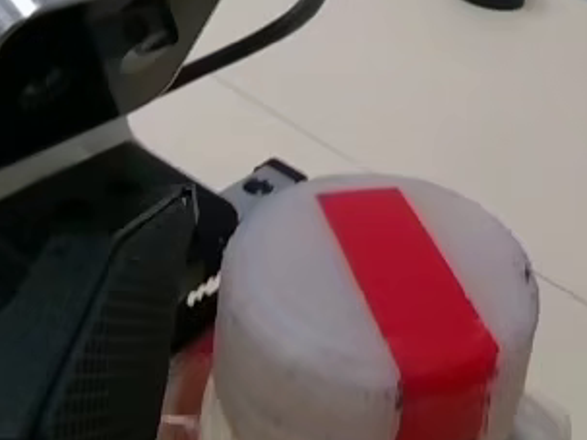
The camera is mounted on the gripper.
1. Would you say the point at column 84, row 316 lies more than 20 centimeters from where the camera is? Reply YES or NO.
NO.
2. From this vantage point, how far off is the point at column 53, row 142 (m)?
0.137 meters.
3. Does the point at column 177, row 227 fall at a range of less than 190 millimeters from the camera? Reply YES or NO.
YES.
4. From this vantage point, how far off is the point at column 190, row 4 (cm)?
12.2 centimeters.
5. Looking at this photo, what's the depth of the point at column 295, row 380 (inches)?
3.6 inches.
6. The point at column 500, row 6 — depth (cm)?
63.8 centimeters.
